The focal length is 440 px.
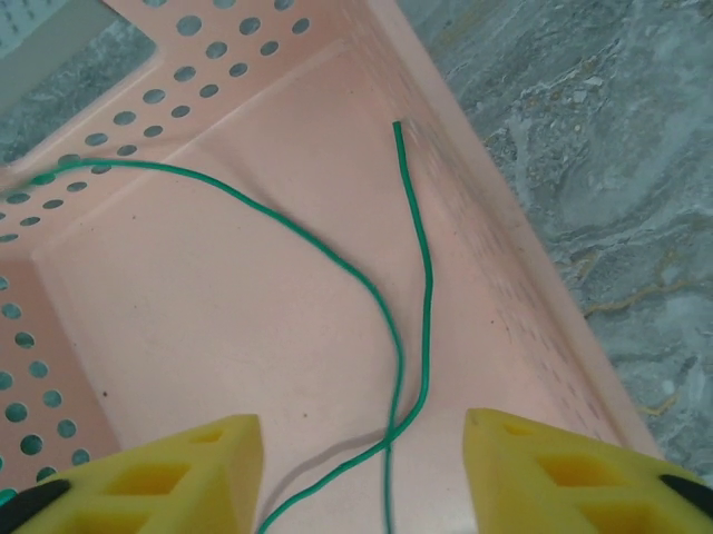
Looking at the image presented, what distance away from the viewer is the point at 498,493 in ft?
0.241

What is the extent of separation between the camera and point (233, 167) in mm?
192

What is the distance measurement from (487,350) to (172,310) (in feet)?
0.463

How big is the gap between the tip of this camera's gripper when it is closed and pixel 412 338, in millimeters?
88

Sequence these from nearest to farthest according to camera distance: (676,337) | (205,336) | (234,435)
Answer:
1. (234,435)
2. (676,337)
3. (205,336)

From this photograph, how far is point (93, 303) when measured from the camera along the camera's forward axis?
0.210 m

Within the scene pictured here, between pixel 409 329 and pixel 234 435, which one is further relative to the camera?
pixel 409 329

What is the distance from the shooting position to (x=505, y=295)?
153mm

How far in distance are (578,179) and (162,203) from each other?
17.8 cm

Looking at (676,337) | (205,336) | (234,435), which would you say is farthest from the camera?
(205,336)

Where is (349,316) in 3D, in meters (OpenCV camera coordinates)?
(-0.004, 0.021, 0.183)

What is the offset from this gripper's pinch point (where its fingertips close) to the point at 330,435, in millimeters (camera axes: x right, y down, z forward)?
(-13, 37, 94)

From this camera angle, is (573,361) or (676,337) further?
(676,337)

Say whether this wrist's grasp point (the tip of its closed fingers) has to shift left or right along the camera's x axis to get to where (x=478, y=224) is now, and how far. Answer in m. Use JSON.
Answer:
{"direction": "right", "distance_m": 0.034}

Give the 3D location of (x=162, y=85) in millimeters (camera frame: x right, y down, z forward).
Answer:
(-71, -66, 157)

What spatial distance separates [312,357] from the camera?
0.616 feet

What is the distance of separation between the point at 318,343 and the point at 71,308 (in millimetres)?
127

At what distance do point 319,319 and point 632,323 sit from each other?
12.3 cm

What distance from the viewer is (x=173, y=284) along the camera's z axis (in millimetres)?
201

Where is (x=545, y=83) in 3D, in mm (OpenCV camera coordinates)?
(73, -72, 168)

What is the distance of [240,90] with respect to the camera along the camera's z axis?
17.9 centimetres

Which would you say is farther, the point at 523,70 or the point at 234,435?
the point at 523,70

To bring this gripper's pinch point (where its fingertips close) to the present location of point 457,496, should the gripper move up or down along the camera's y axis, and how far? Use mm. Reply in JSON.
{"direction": "down", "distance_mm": 59}

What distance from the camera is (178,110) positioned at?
0.173 meters

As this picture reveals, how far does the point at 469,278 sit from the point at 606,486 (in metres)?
0.111

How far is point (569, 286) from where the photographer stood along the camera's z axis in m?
0.168

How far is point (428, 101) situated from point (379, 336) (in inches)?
4.22
